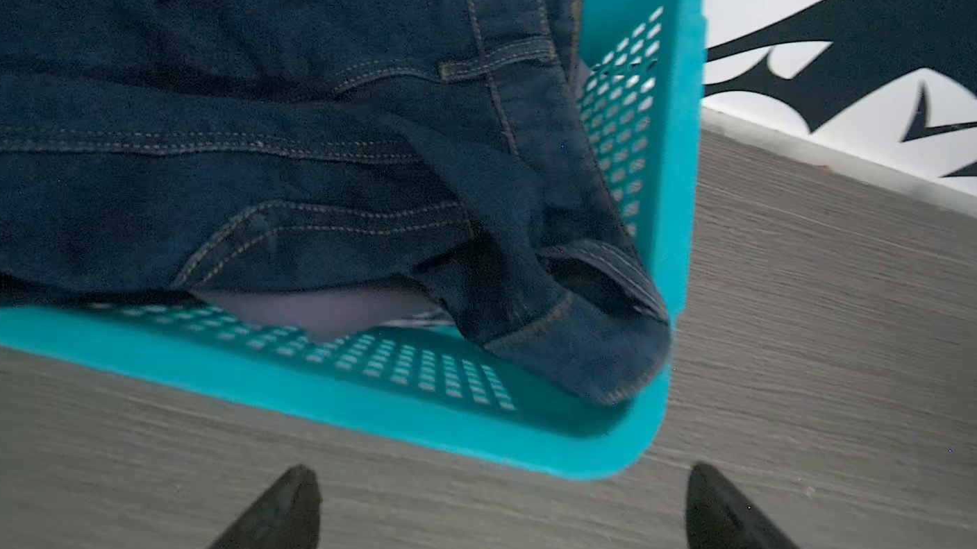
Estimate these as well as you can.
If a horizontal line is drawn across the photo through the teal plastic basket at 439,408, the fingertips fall below it.
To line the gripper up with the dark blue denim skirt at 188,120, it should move 12.1 cm to the left and 4.1 cm up.
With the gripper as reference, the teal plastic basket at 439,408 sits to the left.
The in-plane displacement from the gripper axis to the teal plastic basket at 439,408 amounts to 1.7 cm to the left and 3.2 cm down.
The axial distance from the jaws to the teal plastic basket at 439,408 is 5.4 cm.
